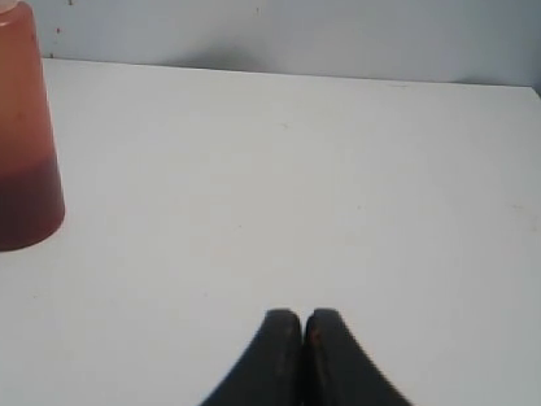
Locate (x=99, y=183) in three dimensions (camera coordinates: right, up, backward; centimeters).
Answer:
(-13.2, 1.5, -50.0)

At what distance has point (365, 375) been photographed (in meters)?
0.090

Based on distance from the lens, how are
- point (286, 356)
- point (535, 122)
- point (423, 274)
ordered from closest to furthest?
point (286, 356) → point (423, 274) → point (535, 122)

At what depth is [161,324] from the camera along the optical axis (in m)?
0.372

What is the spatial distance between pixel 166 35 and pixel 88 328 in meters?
0.414

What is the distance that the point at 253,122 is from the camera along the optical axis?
0.603m

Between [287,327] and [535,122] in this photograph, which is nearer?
[287,327]

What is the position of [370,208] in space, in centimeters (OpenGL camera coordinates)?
(7.7, -0.4, -48.7)

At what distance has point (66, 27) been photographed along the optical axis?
69.7 centimetres

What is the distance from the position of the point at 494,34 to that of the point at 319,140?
0.811ft

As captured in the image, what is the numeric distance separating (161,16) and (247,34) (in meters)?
0.092

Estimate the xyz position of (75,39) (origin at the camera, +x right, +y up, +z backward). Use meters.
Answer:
(-0.209, 0.176, -0.704)

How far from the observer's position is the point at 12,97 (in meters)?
0.369

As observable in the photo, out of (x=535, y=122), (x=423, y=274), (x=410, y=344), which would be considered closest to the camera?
(x=410, y=344)

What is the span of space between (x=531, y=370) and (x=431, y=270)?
0.311 ft

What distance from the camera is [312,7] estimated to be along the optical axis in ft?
2.198

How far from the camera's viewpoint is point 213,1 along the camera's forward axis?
2.208 feet

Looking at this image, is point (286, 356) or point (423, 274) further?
point (423, 274)

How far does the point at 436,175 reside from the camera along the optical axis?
535 mm

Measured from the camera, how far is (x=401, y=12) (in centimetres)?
66.7

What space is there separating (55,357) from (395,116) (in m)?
0.409

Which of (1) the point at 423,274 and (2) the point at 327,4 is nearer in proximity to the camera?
(1) the point at 423,274

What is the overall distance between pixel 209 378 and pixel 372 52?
458 mm
